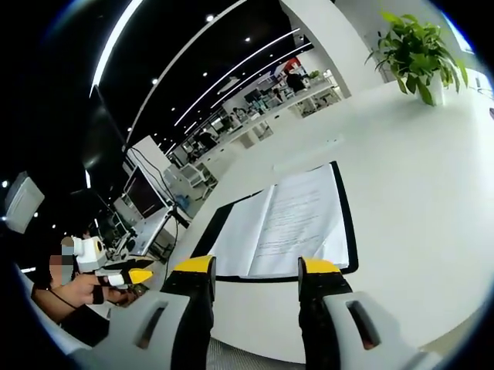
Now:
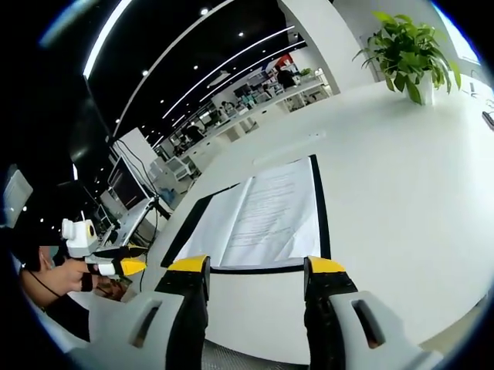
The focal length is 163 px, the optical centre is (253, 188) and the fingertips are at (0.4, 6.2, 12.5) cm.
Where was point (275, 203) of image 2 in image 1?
[302, 211]
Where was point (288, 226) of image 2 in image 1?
[316, 234]
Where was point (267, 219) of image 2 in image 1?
[294, 227]
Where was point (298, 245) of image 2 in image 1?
[328, 252]
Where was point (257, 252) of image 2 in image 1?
[286, 260]
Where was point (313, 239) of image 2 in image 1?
[341, 246]
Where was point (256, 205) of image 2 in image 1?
[282, 213]
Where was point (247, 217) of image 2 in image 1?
[274, 226]
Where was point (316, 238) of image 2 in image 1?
[343, 245]
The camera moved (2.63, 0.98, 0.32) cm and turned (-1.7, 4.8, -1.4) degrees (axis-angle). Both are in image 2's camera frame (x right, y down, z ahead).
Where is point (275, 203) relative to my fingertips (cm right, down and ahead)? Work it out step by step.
Same point in image 1: (302, 211)
Lens distortion: too large to triangulate
Depth by eye ≈ 34.5 cm
Right of the camera ≈ 4.8 cm
Down from the camera ≈ 3.1 cm
Offset = (right, down, depth) - fingertips = (4.8, 3.1, 34.5) - (0.4, 6.2, 12.5) = (4.4, -3.1, 22.0) cm
Between the fingers? no
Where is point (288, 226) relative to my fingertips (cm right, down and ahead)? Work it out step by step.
Same point in image 1: (316, 234)
Lens distortion: too large to triangulate
Depth by eye ≈ 27.2 cm
Right of the camera ≈ 6.0 cm
Down from the camera ≈ 6.5 cm
Offset = (right, down, depth) - fingertips = (6.0, 6.5, 27.2) - (0.4, 6.2, 12.5) = (5.6, 0.3, 14.7) cm
Between the fingers? no
